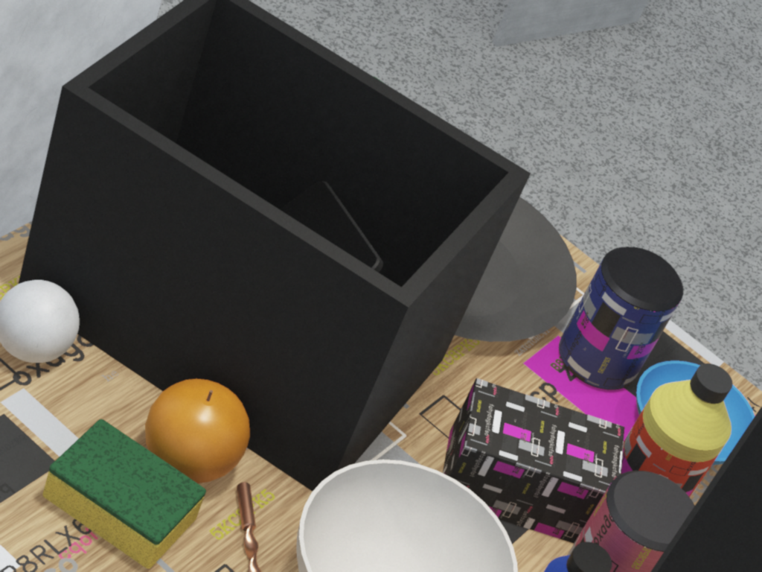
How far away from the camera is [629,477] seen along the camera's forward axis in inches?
53.54

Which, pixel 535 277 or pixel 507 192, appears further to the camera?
pixel 535 277

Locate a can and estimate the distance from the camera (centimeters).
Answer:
(620,317), 151.7 centimeters

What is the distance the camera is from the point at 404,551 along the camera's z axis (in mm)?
1381

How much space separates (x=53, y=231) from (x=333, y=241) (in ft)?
0.703

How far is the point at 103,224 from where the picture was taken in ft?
4.481

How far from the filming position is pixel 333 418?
4.434ft

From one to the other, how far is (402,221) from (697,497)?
341mm

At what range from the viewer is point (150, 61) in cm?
139.6

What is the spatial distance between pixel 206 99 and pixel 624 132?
1.924 metres

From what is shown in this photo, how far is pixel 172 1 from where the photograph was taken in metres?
3.211

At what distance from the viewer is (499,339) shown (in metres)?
1.552

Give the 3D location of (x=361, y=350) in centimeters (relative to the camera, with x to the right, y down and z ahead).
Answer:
(-1.4, 4.6, 130.0)

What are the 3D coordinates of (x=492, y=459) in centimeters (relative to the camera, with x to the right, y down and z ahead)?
(8.5, 13.3, 139.6)

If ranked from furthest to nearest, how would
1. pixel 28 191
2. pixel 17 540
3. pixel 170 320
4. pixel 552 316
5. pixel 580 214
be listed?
1. pixel 580 214
2. pixel 28 191
3. pixel 552 316
4. pixel 170 320
5. pixel 17 540

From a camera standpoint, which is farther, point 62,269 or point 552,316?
point 552,316

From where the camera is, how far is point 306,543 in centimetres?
132.6

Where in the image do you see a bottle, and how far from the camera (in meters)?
(682, 428), 1.409 meters

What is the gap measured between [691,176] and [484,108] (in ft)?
1.310
